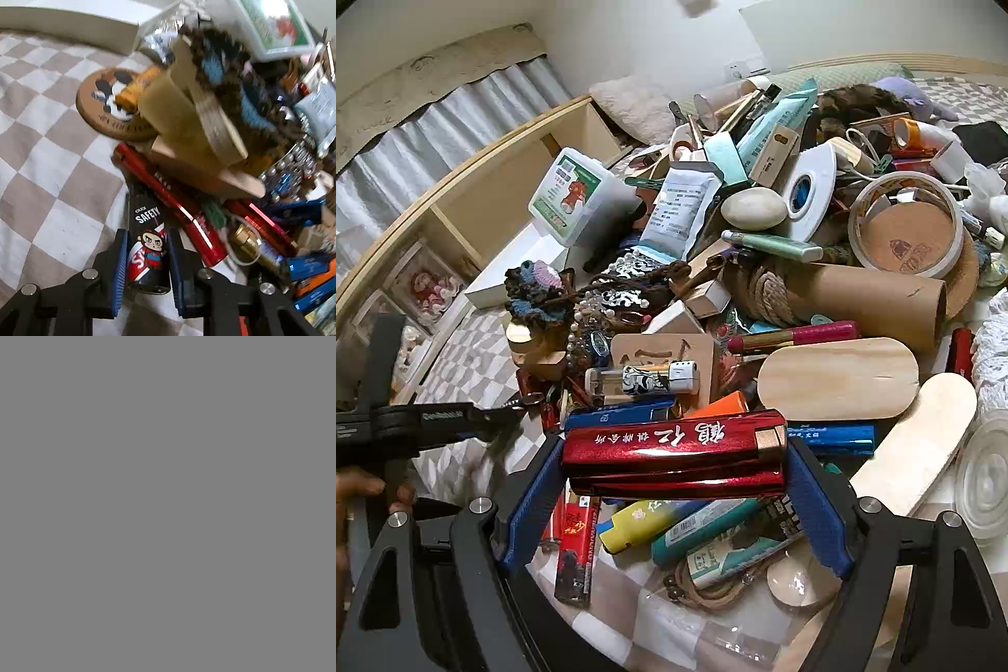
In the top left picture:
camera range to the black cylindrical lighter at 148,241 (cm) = 10.8
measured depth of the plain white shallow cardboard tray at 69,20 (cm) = 19.3
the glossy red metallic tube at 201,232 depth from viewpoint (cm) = 14.6
